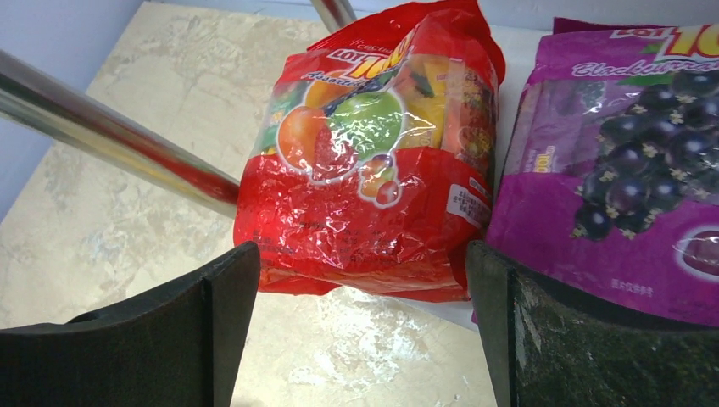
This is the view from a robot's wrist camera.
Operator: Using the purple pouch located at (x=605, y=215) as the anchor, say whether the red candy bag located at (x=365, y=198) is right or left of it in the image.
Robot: Left
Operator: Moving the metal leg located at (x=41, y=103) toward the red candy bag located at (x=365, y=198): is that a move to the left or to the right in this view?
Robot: Right
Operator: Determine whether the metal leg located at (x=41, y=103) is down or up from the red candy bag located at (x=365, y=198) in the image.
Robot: Up
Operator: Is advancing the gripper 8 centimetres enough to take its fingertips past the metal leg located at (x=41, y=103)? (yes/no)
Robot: Yes
